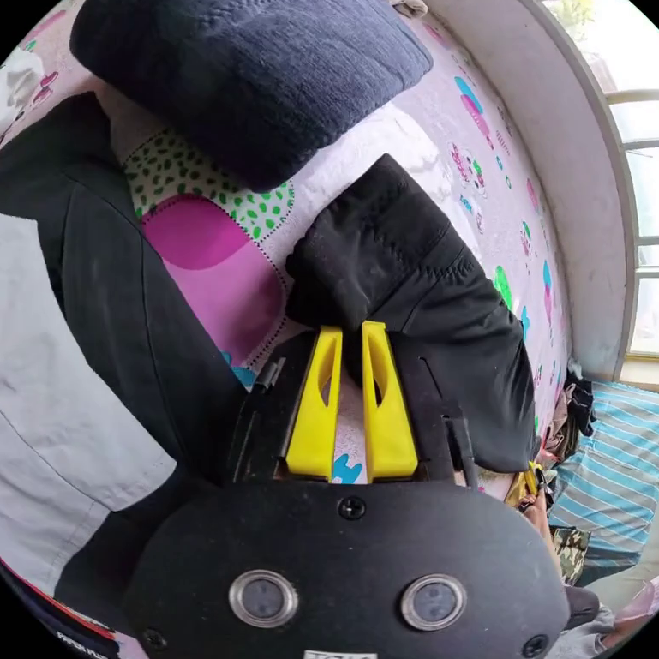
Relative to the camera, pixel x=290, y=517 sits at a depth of 0.046 metres.
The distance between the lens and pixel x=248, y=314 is 0.210 metres.
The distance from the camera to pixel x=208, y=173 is 0.177 metres.
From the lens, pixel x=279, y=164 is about 0.135 metres away.
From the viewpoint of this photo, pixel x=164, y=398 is 0.131 metres away.
